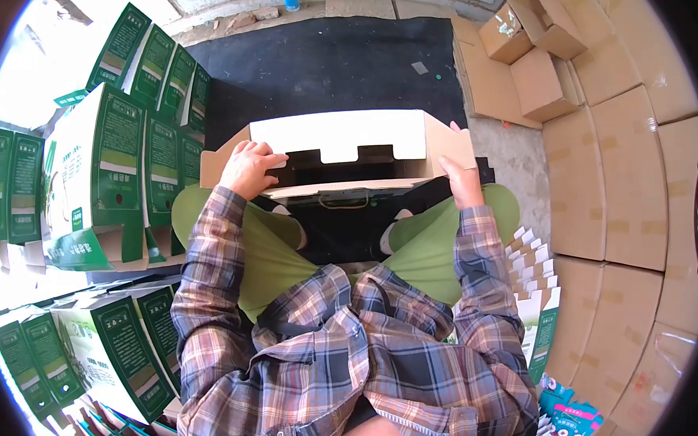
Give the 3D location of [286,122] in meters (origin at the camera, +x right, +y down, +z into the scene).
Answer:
(-0.120, -0.185, 0.436)

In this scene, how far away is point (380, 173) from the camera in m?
0.76

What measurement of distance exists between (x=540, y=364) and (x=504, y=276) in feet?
2.78

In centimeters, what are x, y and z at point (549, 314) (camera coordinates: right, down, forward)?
(81.6, 39.0, 67.8)

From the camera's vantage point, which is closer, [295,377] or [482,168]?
[295,377]

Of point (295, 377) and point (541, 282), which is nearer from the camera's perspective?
point (295, 377)

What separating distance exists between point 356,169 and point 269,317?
51.4 centimetres

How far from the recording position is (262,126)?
43.9 centimetres

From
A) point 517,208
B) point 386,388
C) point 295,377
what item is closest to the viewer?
point 386,388

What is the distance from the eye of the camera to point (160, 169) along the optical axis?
40.4 cm

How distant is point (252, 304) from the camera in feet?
1.44

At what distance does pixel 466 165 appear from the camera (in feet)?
1.18

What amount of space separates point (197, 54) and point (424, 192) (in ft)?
3.75

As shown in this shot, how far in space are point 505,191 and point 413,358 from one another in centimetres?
34.1

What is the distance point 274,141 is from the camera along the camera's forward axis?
1.447 feet

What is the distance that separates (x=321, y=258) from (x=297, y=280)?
0.989 feet

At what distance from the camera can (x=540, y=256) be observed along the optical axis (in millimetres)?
737

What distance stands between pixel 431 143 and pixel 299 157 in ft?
1.49

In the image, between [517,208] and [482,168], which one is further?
[482,168]

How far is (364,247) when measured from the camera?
2.889 ft

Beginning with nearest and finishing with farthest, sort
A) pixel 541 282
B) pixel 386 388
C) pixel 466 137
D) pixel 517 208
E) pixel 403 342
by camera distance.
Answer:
pixel 386 388 → pixel 403 342 → pixel 466 137 → pixel 517 208 → pixel 541 282

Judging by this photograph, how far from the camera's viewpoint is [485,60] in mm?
734

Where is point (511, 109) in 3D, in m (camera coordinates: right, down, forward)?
(0.669, -0.441, 0.763)
